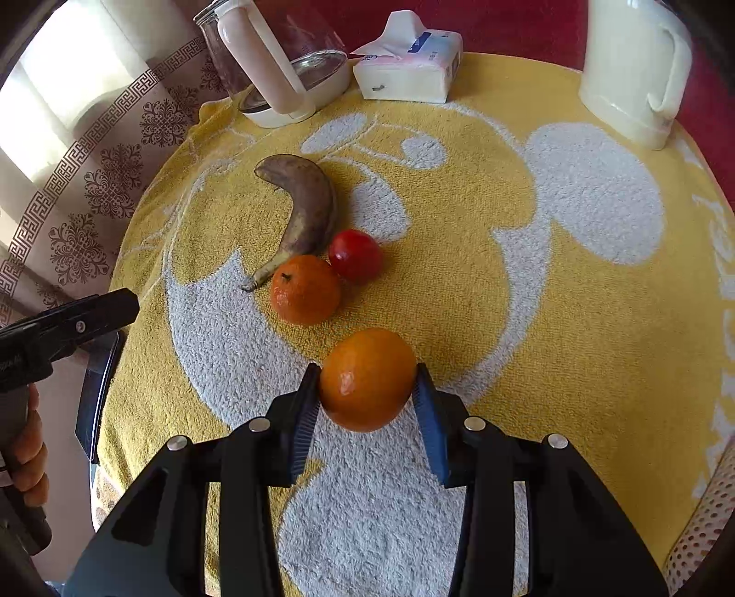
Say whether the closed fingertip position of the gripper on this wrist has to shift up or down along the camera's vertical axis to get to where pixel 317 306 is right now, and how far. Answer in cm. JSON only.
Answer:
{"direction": "up", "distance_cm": 3.4}

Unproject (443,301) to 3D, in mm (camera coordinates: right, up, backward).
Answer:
(44, 0, -152)

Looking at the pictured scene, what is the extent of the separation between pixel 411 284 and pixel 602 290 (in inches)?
4.75

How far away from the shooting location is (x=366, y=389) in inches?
3.92

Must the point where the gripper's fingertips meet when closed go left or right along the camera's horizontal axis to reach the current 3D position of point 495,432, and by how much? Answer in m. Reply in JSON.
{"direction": "right", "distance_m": 0.036}

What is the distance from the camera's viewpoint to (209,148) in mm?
310

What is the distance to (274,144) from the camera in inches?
10.16

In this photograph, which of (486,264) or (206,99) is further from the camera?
(206,99)

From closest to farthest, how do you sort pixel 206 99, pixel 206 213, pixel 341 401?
pixel 341 401 < pixel 206 213 < pixel 206 99

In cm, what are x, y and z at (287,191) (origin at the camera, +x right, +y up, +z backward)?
(-5.8, 8.3, -19.6)

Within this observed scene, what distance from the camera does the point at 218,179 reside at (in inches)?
10.03

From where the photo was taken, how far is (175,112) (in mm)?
434

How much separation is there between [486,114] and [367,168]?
0.129 metres

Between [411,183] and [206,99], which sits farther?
[206,99]

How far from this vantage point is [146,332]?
209mm

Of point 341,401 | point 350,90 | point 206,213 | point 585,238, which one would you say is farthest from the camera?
point 350,90

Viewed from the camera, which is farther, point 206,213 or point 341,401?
point 206,213

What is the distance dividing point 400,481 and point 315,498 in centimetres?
4.9

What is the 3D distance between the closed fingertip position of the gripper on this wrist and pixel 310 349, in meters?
0.048

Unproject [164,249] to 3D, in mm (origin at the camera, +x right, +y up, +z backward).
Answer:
(-210, 55, -240)

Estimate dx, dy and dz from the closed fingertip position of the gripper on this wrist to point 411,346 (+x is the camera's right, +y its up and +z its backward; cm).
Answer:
(2.4, 1.3, -1.9)

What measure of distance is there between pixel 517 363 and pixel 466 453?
0.083 metres

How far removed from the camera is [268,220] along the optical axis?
212 mm

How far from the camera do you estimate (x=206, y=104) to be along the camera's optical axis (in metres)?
0.304

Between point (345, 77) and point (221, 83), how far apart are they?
0.577m

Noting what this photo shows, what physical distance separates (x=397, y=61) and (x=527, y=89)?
147 millimetres

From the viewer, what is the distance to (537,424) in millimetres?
114
